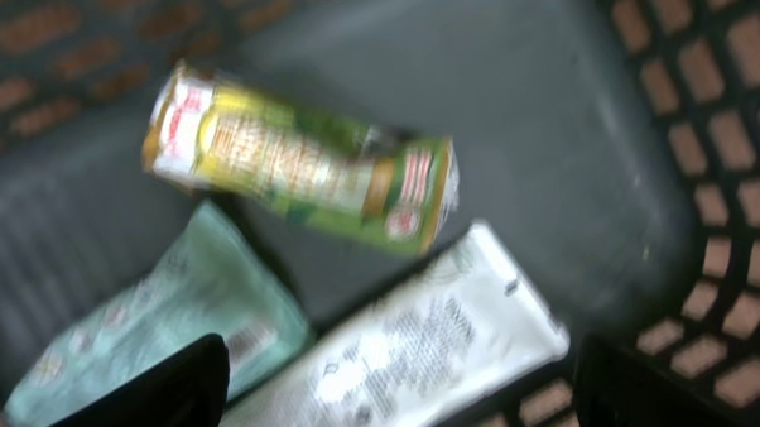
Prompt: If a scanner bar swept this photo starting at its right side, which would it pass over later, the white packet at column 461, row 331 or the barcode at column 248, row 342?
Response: the barcode

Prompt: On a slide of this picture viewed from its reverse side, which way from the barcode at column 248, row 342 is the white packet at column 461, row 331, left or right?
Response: left

